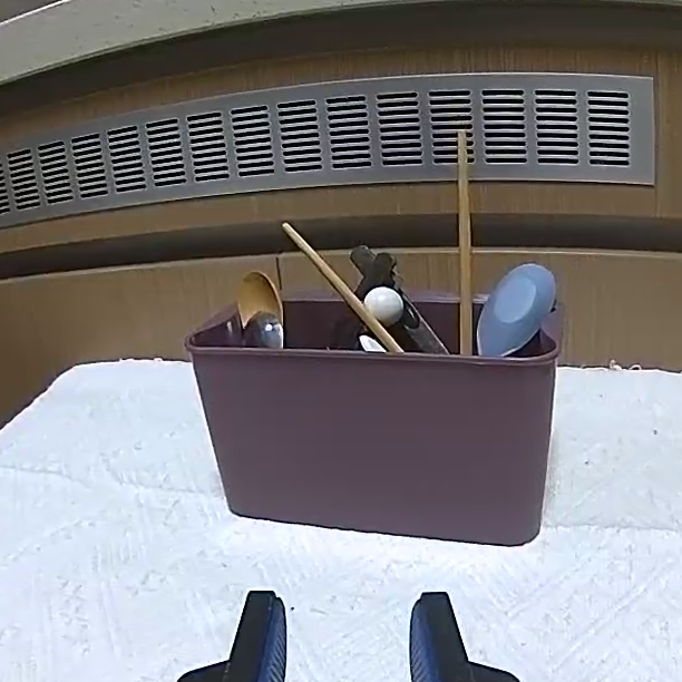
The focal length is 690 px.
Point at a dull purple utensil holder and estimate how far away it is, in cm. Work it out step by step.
Position in the image: (434, 447)
Opposite edges: (203, 408), (551, 427)
Apparent size = sqrt((551 - 203)^2 + (427 - 408)^2) = 349 px
Real size ≈ 17.9 cm
Distance = focal length * real size / apparent size = 690 * 17.9 / 349 = 35.4 cm
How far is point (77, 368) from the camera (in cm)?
62.0
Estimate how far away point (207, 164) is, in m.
0.506
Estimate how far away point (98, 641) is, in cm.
31.3
